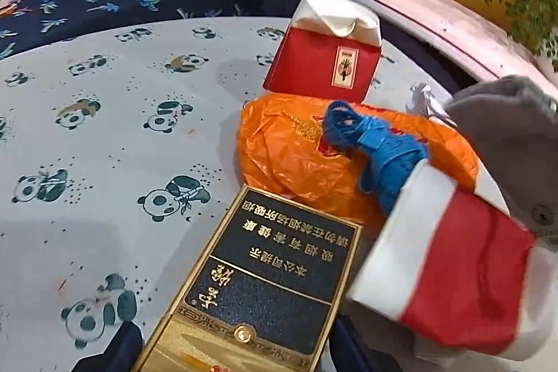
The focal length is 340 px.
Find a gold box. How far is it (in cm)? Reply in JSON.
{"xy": [236, 346], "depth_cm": 10.7}
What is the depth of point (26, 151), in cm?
18.8
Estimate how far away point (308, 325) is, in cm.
11.0
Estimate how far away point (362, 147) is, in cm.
14.4
